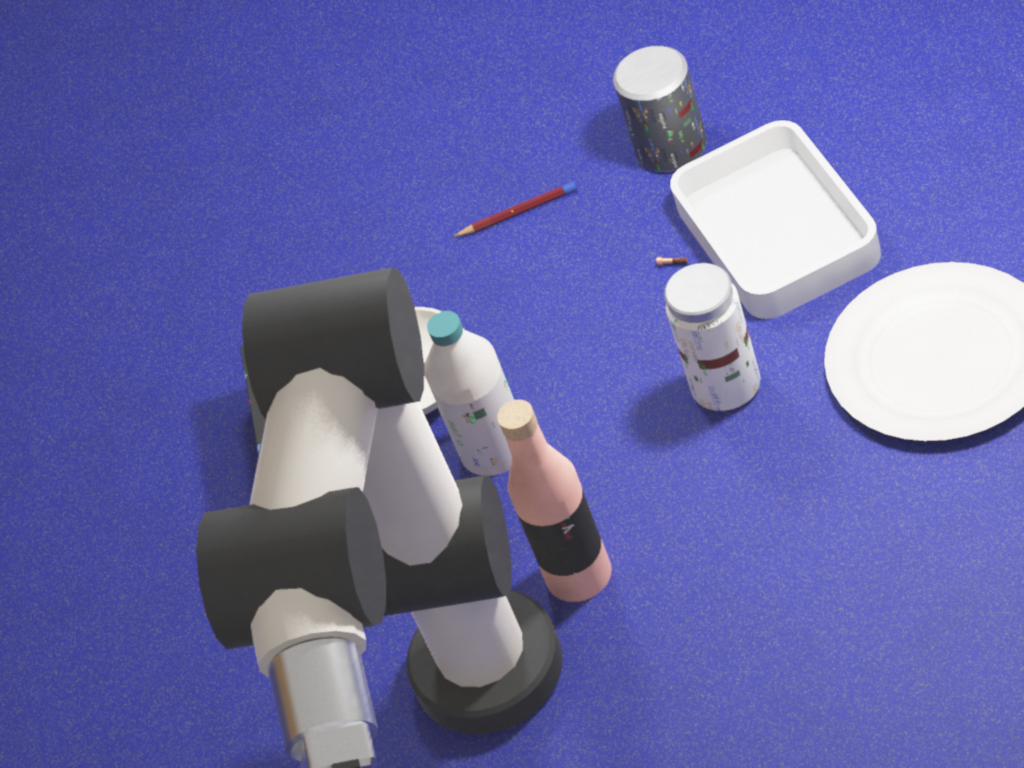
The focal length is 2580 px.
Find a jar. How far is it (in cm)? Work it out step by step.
Pixel: (712, 337)
Opposite edges: (677, 347), (746, 326)
Size in pixels = sqrt((746 - 677)^2 + (347 - 326)^2) = 72 px
True size ≈ 6.5 cm
Distance = focal length * true size / size in pixels = 2580 * 6.5 / 72 = 232.9 cm
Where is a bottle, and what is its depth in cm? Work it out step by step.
Pixel: (468, 393)
Opposite edges: (438, 406), (504, 378)
Size in pixels = sqrt((504 - 438)^2 + (406 - 378)^2) = 72 px
True size ≈ 6.5 cm
Distance = focal length * true size / size in pixels = 2580 * 6.5 / 72 = 232.9 cm
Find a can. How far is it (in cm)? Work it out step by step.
Pixel: (660, 108)
Opposite edges: (642, 49), (679, 168)
Size in pixels = sqrt((679 - 642)^2 + (168 - 49)^2) = 125 px
True size ≈ 12.4 cm
Distance = focal length * true size / size in pixels = 2580 * 12.4 / 125 = 255.9 cm
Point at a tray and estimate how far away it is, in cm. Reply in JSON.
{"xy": [776, 219], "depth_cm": 249.7}
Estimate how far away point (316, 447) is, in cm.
184.0
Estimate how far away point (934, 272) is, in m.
2.39
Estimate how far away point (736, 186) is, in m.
2.54
